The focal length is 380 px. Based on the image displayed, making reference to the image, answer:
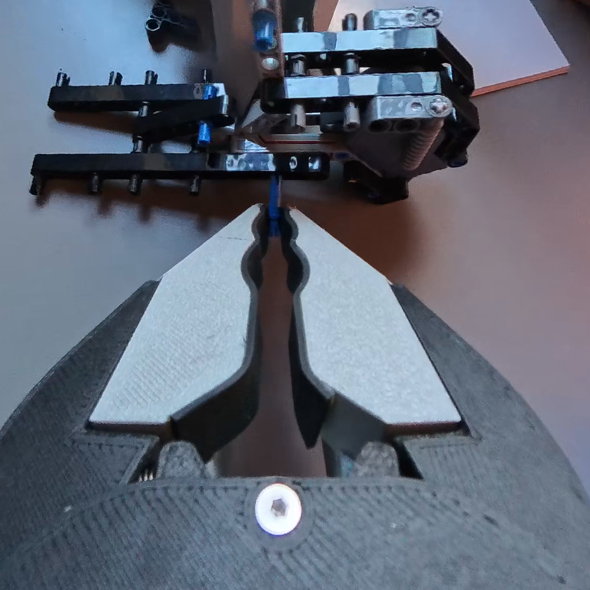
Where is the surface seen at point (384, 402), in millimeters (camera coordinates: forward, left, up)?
(71, -15, -18)

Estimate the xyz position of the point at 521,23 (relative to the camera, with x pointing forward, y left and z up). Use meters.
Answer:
(0.196, -0.123, 0.148)

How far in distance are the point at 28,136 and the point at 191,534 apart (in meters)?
0.171

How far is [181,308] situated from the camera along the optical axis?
0.287 feet

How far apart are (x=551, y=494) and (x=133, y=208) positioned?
0.152 m

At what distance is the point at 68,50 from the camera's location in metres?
0.157

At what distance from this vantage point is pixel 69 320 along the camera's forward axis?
14.2 centimetres

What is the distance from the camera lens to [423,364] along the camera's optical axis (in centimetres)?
7.9

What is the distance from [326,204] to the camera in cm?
16.5

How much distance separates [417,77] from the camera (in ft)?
0.359

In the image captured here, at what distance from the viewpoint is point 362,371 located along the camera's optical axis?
0.076m

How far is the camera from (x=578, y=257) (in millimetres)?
179

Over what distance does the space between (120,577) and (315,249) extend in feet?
0.263

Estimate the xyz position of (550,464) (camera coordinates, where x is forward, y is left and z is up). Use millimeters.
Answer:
(65, -39, -25)

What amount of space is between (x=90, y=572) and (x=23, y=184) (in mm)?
153

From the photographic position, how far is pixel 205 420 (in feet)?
0.227
